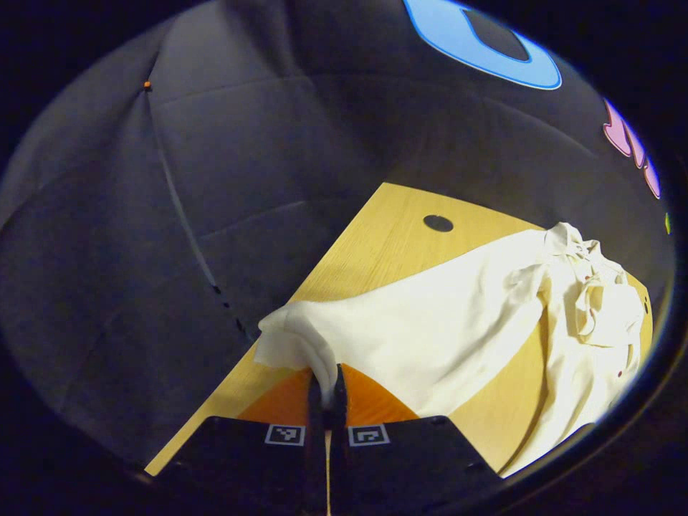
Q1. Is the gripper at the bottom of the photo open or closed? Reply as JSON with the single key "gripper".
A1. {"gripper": "closed"}

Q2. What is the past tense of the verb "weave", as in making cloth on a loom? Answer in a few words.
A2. Wove

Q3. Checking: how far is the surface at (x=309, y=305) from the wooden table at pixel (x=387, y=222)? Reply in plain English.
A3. From the surface at (x=309, y=305) to the wooden table at pixel (x=387, y=222) it is 0.252 m.

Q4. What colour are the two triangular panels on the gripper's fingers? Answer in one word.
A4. Orange

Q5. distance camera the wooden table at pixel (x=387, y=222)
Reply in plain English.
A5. The picture puts the wooden table at pixel (x=387, y=222) at a depth of 0.386 m.

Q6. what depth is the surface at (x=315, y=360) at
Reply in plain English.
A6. Seen from the camera, the surface at (x=315, y=360) lies at a depth of 0.131 m.

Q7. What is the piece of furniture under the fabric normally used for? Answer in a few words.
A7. Putting things on

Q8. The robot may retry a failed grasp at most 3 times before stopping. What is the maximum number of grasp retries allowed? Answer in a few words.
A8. 3 retries

